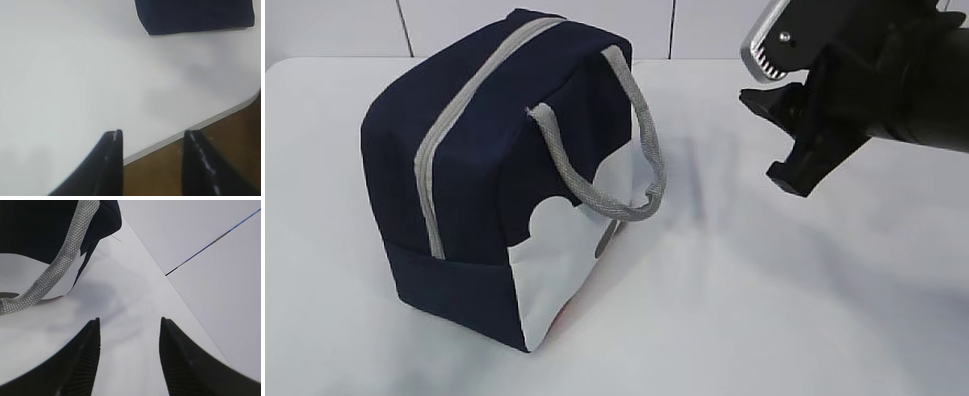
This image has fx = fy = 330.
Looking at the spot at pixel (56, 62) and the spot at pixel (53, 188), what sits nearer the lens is the spot at pixel (53, 188).
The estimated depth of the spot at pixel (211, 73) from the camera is 387mm.
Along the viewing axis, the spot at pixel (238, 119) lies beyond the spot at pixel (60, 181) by 800mm.
